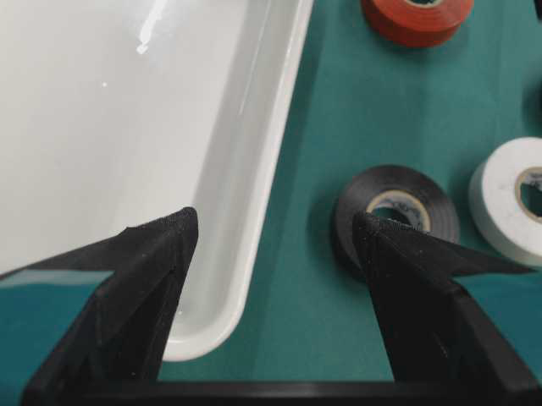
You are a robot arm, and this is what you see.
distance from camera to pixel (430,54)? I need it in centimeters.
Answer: 36cm
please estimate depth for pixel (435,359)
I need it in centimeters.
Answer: 10cm
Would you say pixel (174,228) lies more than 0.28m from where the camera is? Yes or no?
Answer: no
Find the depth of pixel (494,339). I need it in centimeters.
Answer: 9cm
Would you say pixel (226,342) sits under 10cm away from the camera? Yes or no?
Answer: no
